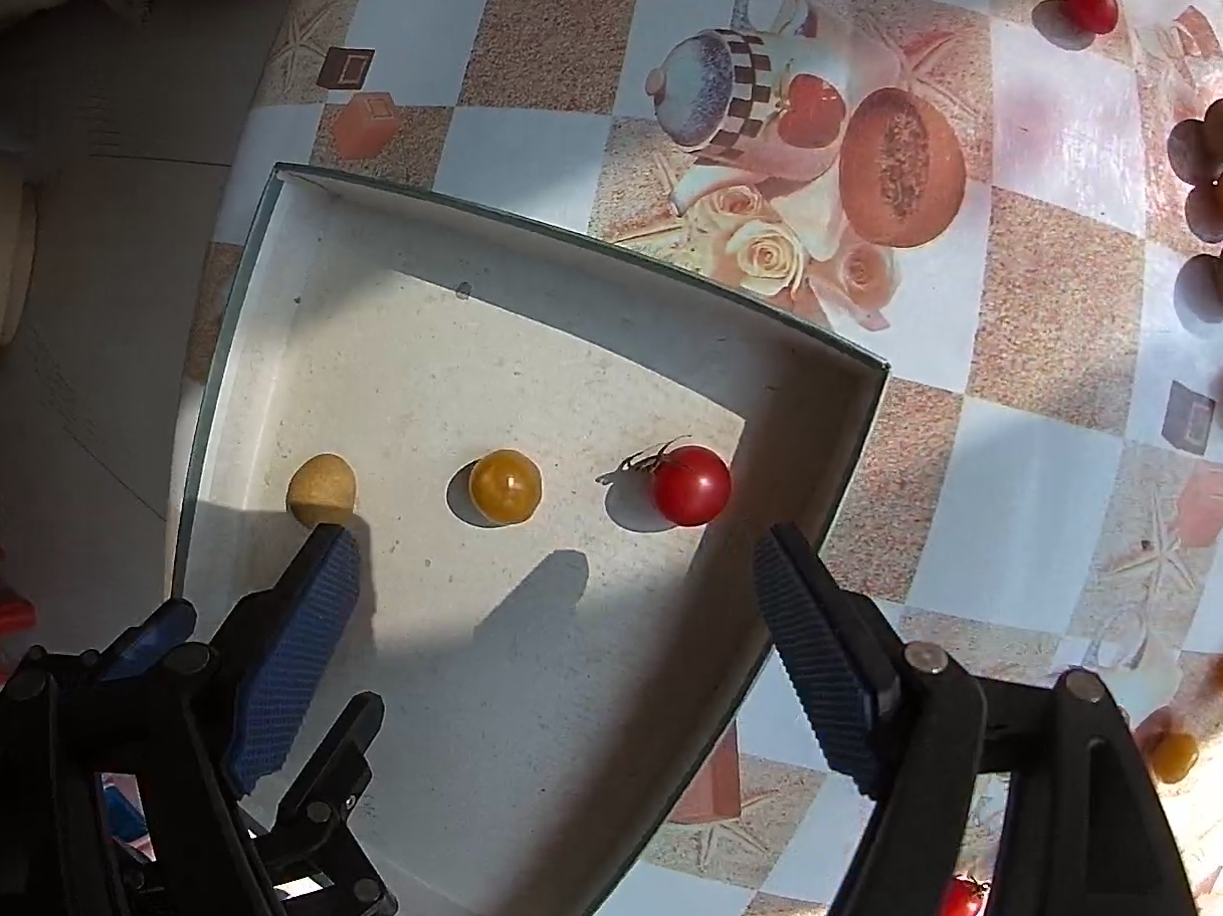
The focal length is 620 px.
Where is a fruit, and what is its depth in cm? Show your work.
Position in the image: (505, 481)
Opposite edges: (504, 449), (504, 524)
Span in the image = 524 - 449 = 75 px
Real span ≈ 2.3 cm
Depth = focal length · real span / span in the image = 620 · 2.3 / 75 = 19.0 cm
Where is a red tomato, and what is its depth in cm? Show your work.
Position in the image: (689, 476)
Opposite edges: (691, 445), (691, 526)
Span in the image = 526 - 445 = 81 px
Real span ≈ 2.3 cm
Depth = focal length · real span / span in the image = 620 · 2.3 / 81 = 17.6 cm
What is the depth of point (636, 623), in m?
0.184
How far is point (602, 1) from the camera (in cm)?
19.7
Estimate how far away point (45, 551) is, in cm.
137.4
